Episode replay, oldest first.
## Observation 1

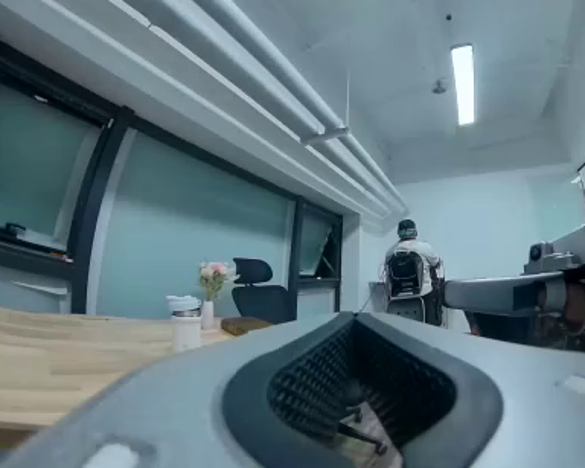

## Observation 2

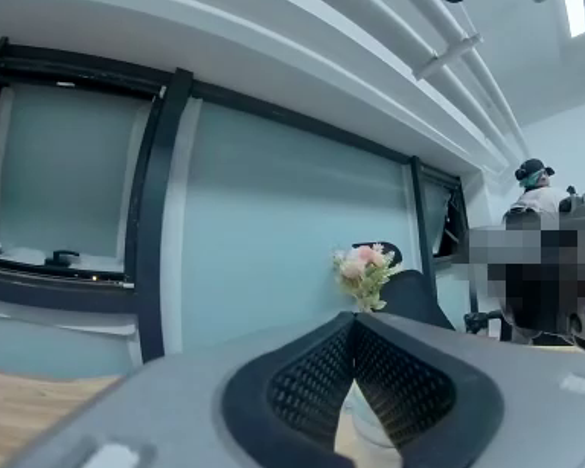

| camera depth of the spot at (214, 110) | 1.01 meters |
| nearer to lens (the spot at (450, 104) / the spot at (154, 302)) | the spot at (154, 302) |
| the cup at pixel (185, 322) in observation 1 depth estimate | 0.64 meters |
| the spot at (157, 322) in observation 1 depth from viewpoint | 1.02 meters |
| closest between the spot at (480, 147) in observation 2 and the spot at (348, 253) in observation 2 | the spot at (348, 253) in observation 2 |
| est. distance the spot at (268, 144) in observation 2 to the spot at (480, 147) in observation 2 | 2.08 meters |
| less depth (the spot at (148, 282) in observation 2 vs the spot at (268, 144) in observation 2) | the spot at (148, 282) in observation 2 |
